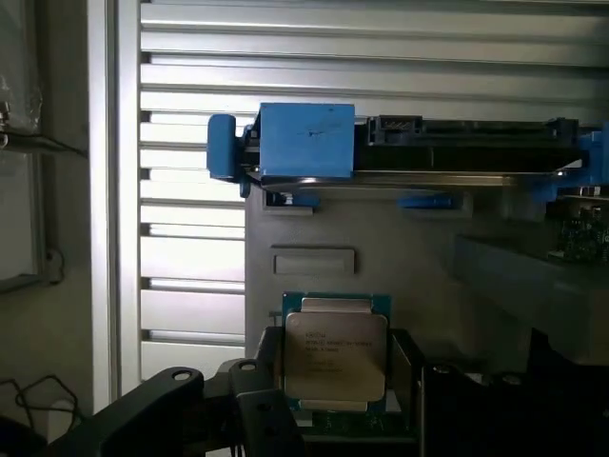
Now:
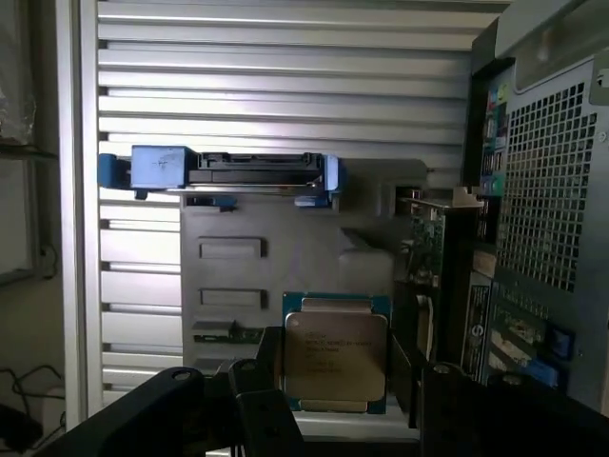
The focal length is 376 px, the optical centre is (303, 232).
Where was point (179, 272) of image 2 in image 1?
[242, 291]
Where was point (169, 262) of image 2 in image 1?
[230, 278]
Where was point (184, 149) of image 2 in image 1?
[353, 111]
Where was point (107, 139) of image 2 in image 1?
[149, 120]
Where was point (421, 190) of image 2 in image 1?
[594, 186]
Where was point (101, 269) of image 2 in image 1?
[140, 285]
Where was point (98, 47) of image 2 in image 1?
[140, 1]
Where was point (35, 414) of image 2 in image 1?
[40, 428]
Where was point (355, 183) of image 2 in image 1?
hidden
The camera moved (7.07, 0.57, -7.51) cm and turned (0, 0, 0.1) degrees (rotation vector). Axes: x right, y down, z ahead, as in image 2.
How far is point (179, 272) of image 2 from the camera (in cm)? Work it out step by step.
Match in image 1: (242, 291)
Lens distortion: small
Without the rotation = (242, 291) rotated by (0, 0, -0.1) degrees = (242, 291)
Shift in x = 242 - 179 = 63 px
Pixels from centre = 242 - 303 = -61 px
Depth = (focal length × move right - pixels from centre × move ahead) / shift = (376 × 7.07 - (-61) × (-7.51)) / 63 = (2658.32 - 458.11) / 63 = 2200.21 / 63 = 34.9 cm
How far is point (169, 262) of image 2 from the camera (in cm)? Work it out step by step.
Match in image 1: (230, 278)
Lens distortion: small
Without the rotation = (230, 278) rotated by (0, 0, -0.1) degrees = (230, 278)
Shift in x = 230 - 169 = 61 px
Pixels from centre = 230 - 303 = -73 px
Depth = (focal length × move right - pixels from centre × move ahead) / shift = (376 × 7.07 - (-73) × (-7.51)) / 61 = (2658.32 - 548.23) / 61 = 2110.09 / 61 = 34.6 cm
